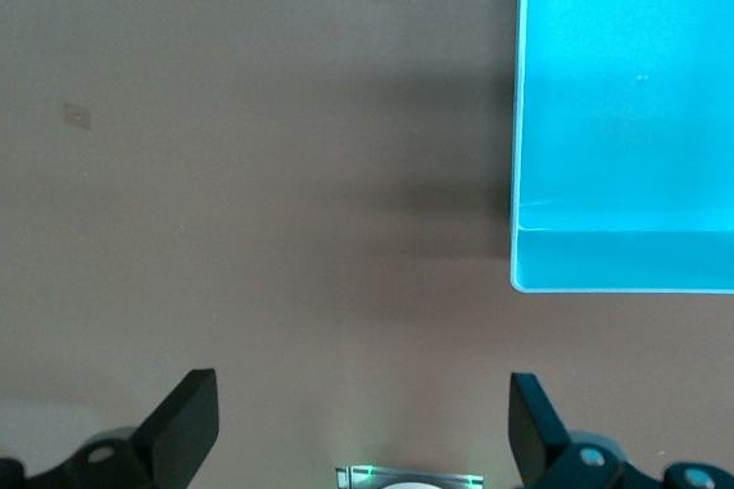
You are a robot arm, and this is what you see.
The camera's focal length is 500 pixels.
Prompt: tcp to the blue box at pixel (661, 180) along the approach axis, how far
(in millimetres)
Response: 313

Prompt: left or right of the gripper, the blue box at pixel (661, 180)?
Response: right

